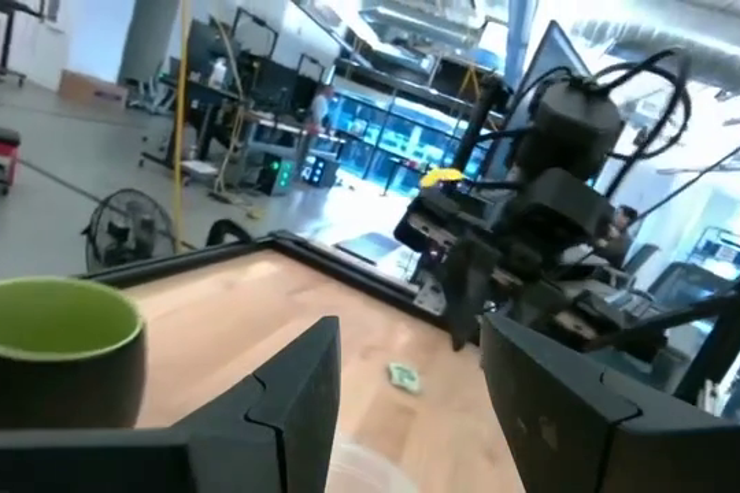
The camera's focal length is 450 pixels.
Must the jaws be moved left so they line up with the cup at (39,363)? Yes.
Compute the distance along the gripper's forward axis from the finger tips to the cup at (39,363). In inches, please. 3.1 inches.
